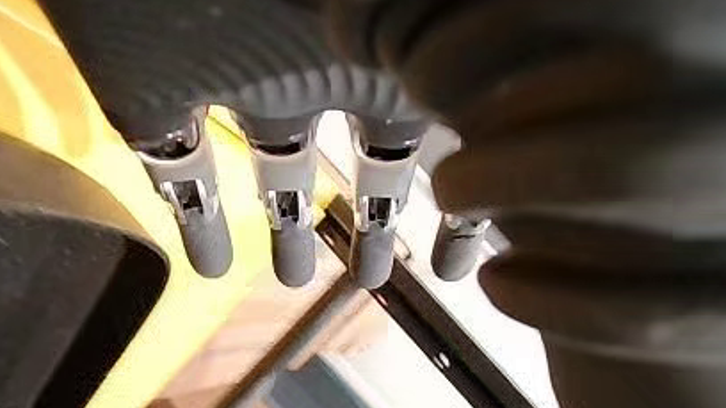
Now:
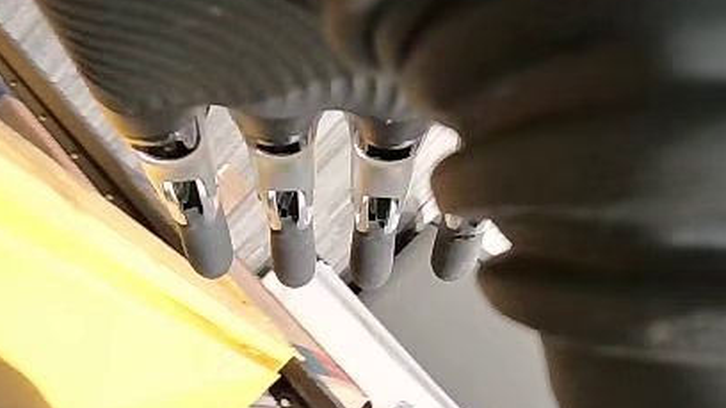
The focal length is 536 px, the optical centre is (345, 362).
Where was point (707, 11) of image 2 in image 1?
on the gripper
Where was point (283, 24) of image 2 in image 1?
on the gripper
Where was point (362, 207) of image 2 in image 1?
on the gripper
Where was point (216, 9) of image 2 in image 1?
on the gripper
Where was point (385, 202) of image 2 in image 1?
on the gripper
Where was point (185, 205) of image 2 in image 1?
on the gripper
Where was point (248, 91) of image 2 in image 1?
on the gripper
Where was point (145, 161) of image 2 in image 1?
on the gripper
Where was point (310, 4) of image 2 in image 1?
on the gripper
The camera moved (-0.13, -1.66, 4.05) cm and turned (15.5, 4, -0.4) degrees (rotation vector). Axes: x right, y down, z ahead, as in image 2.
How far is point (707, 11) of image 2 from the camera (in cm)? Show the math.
In image 1: it moves with the camera, so can't triangulate
Depth by eye ≈ 3.8 cm
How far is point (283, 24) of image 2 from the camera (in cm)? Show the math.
In image 1: it moves with the camera, so can't triangulate
Depth by eye ≈ 7.1 cm
